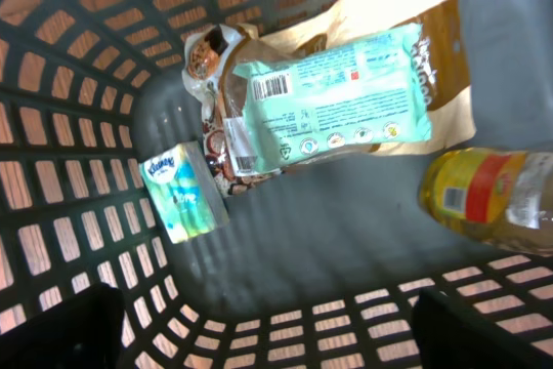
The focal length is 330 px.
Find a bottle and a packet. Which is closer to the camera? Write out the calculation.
Bottle: at (507, 196), depth ~ 16.8 cm
Packet: at (332, 100), depth ~ 23.2 cm
Depths: 16.8 < 23.2
Closer to the camera: bottle
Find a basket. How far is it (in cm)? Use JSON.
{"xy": [285, 292], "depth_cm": 29.9}
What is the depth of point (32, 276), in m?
0.167
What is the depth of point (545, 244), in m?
0.155
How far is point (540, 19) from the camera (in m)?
0.260
